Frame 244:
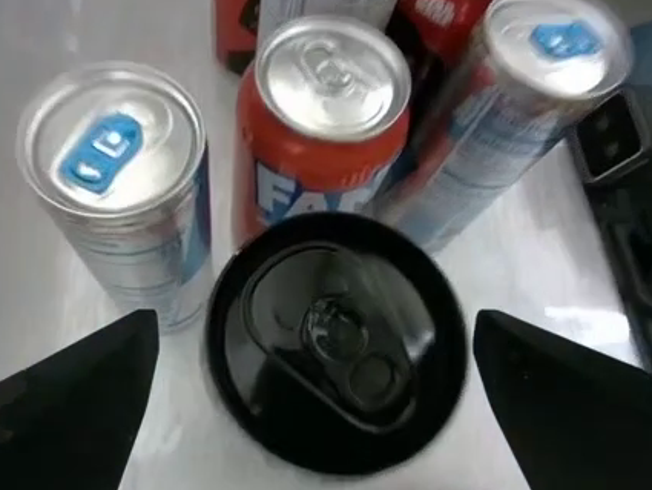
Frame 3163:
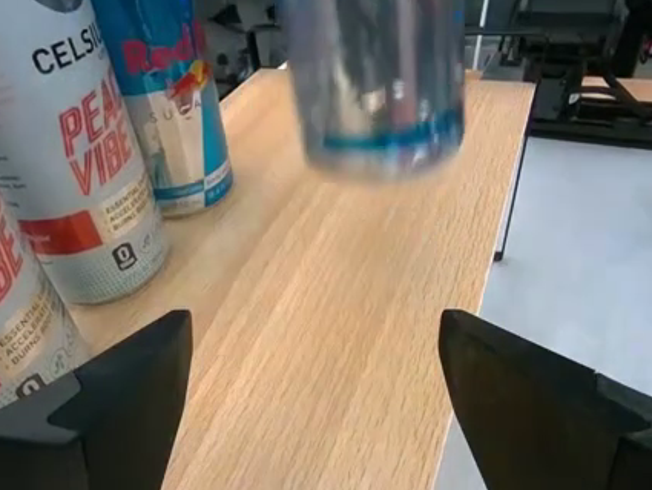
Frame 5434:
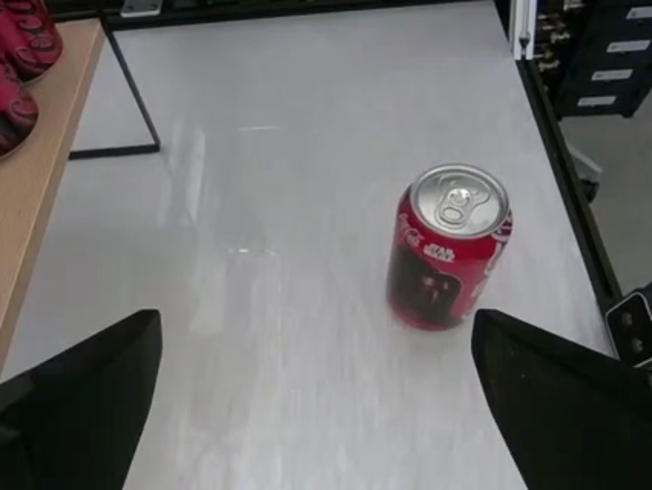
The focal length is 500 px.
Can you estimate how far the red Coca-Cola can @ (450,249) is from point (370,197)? Approx. 17 cm.
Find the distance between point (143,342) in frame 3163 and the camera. Approx. 8 cm.
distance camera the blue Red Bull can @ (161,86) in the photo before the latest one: Approx. 19 cm.
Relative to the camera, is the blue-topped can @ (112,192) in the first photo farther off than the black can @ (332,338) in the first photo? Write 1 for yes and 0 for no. 1
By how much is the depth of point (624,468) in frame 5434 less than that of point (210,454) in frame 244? 16 cm.
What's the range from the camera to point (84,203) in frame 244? Approx. 13 cm.
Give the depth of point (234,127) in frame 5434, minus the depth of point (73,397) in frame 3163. 44 cm.
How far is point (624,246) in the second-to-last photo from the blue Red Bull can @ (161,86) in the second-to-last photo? Approx. 38 cm.
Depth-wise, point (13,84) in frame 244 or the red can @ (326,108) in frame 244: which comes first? The red can @ (326,108) in frame 244.
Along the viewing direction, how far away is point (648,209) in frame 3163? Approx. 46 cm.
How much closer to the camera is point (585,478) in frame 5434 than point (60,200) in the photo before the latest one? 8 cm.
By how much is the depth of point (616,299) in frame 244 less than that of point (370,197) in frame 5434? 14 cm.
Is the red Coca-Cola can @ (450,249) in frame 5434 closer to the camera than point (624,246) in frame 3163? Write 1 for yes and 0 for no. 1
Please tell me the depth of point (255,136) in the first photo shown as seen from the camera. Approx. 17 cm.
